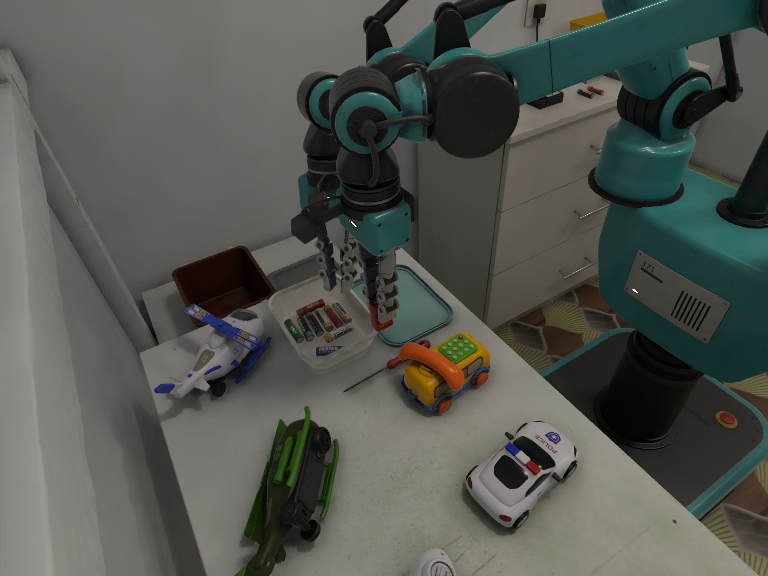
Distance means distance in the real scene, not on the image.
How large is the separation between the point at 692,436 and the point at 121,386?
1268mm

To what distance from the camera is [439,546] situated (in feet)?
1.82

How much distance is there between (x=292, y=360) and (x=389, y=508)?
11.00 inches

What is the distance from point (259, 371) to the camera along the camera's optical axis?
0.76 metres

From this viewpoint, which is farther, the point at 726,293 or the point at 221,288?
the point at 221,288

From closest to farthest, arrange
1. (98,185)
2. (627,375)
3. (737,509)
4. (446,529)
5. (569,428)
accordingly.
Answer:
(446,529) → (569,428) → (627,375) → (98,185) → (737,509)

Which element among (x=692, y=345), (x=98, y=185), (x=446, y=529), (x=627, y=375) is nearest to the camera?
(x=446, y=529)

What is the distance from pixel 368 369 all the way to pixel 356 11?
39.18 inches

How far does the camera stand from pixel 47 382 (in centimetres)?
34.8

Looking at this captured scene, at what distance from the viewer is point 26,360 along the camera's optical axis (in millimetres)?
338

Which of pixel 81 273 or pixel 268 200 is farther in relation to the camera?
pixel 268 200

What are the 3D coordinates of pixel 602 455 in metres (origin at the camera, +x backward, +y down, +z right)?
(-0.626, 0.215, 0.280)

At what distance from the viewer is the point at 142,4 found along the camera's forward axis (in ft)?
3.37

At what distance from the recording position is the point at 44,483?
0.27 metres

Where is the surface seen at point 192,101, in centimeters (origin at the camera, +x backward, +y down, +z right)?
(-118.4, -45.2, -46.5)

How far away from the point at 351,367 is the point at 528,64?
1.573ft

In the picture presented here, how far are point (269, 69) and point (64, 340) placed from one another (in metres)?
1.00

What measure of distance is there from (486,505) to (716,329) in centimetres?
56.5

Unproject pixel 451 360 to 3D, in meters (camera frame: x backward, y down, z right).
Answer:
(-0.678, 0.101, 0.094)

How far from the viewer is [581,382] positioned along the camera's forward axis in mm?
1324

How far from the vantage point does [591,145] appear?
55.35 inches

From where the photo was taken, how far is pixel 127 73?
1.08 m

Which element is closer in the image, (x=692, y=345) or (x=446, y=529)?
(x=446, y=529)
